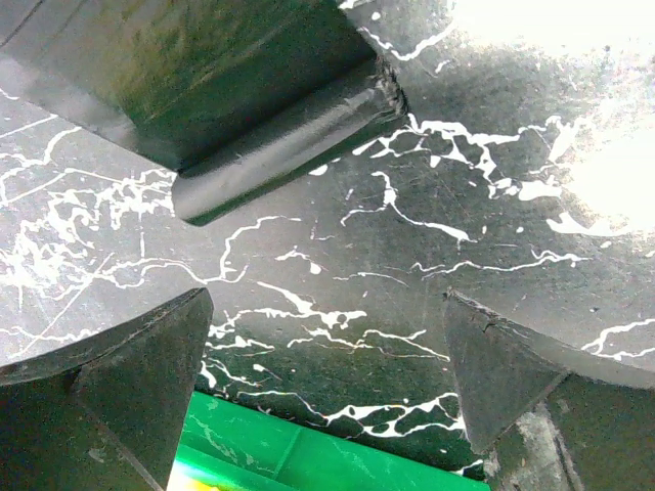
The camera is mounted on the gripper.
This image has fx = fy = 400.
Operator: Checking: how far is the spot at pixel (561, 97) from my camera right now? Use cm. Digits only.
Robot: 14.5
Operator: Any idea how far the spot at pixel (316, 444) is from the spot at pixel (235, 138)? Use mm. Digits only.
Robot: 189
